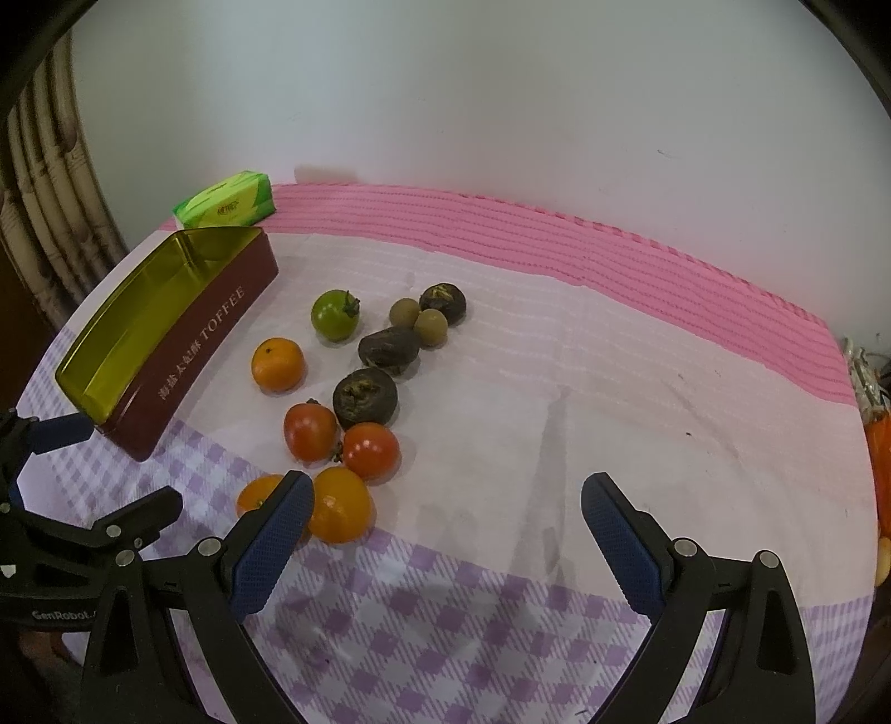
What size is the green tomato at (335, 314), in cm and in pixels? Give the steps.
True size ≈ 3.8 cm
Edge pixels: (335, 289), (335, 341)
Size in the image = 341 − 289 = 52 px
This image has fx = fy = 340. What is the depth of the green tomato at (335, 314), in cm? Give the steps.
Depth = focal length × true size ÷ size in the image = 340 × 3.8 ÷ 52 = 24.8 cm
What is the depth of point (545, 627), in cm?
13.8
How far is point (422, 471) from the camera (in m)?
0.193
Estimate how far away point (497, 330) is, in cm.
26.0
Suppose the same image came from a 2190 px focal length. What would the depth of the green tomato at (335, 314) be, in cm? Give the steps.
Depth = focal length × true size ÷ size in the image = 2190 × 3.8 ÷ 52 = 160.0 cm
